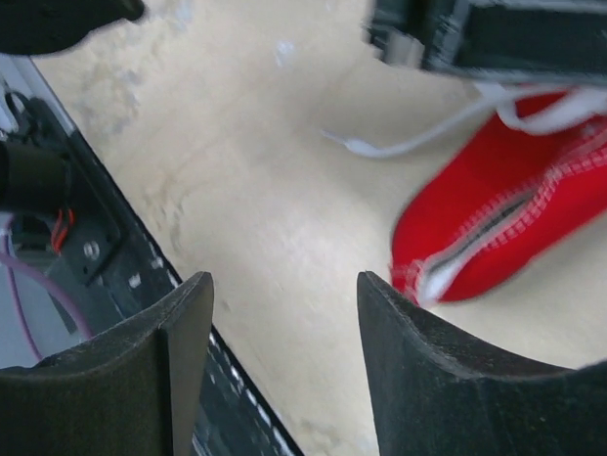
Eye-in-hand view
The image puts pixel (360,197) at a depth of 27.2 cm.
From the viewpoint of this photo, pixel (572,333) is 21.7 cm away.
The straight-line distance between pixel (393,347) and pixel (176,35) is 33.8 cm.
Along the camera's viewing axis, pixel (393,347) is 9.7 cm out.
The camera is separated from pixel (238,249) by 31.2 cm.
The camera depth at pixel (282,285) is 29.3 cm.
